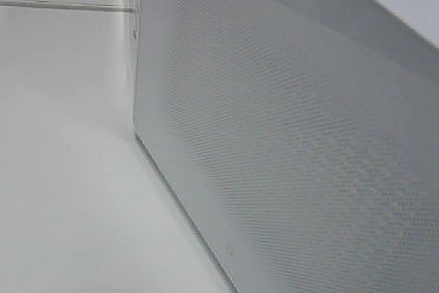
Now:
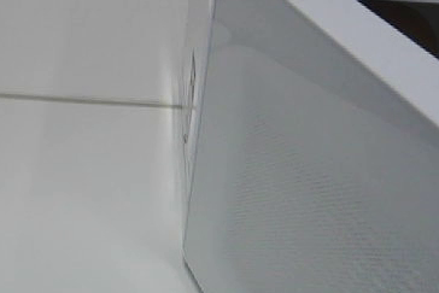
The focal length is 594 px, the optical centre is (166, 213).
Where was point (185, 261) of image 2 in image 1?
[136, 134]
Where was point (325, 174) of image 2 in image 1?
[234, 10]
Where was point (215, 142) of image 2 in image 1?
[154, 11]
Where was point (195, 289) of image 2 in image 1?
[145, 158]
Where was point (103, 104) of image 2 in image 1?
[59, 8]
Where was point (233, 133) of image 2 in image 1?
out of view
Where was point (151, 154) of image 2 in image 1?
[104, 51]
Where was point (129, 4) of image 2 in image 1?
out of view
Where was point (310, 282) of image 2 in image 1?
[229, 111]
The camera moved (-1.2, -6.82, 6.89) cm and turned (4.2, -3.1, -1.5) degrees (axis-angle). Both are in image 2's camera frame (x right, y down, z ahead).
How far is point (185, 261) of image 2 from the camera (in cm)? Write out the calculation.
Same point in image 1: (136, 134)
Lens distortion: small
With the camera's turn undone = (136, 134) rotated by (-4.2, 3.1, 1.5) degrees = (170, 178)
Parallax in y = 178 - 261 = -83 px
Pixels from centre = 178 - 213 = -35 px
Depth = (focal length * move down - pixels from centre * move ahead) / parallax = (594 * (-6.82) - (-35) * 6.89) / (-83) = (-4051.08 - (-241.15)) / (-83) = -3809.93 / (-83) = 45.9 cm
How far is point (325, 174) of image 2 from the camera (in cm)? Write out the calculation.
Same point in image 1: (234, 10)
Lens distortion: small
With the camera's turn undone = (234, 10) rotated by (-4.2, 3.1, 1.5) degrees = (270, 58)
Parallax in y = 58 - 174 = -116 px
Pixels from centre = 58 - 213 = -155 px
Depth = (focal length * move down - pixels from centre * move ahead) / parallax = (594 * (-6.82) - (-155) * 6.89) / (-116) = (-4051.08 - (-1067.95)) / (-116) = -2983.13 / (-116) = 25.7 cm
